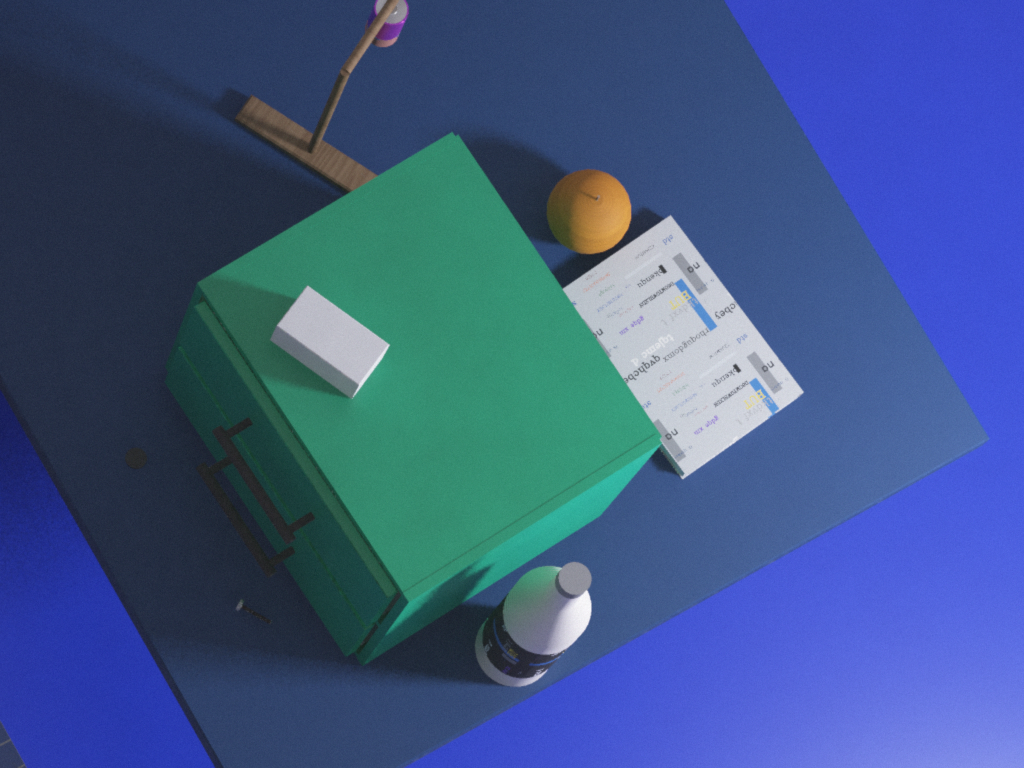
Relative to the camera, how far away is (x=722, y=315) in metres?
4.184

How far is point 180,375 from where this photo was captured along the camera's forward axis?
4.000 meters

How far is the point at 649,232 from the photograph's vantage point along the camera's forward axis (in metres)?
4.194

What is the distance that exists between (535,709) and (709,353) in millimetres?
686

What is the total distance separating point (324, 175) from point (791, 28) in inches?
39.35

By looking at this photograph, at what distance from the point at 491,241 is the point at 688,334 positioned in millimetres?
360

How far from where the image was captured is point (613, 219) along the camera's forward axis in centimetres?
413.3

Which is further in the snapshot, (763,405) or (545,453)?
(763,405)

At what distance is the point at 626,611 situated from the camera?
410.2 centimetres

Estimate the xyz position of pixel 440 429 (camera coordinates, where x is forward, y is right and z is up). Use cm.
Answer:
(382.2, -6.5, -4.1)

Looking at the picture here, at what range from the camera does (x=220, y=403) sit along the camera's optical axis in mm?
3926

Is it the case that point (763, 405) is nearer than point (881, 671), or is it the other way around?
point (763, 405)

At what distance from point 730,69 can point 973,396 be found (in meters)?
0.777

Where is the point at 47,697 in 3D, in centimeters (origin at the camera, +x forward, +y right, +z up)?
(461.1, -50.7, -34.2)

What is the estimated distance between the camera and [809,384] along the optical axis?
4.200 metres

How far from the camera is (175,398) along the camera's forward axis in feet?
13.333

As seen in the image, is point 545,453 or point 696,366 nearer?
point 545,453
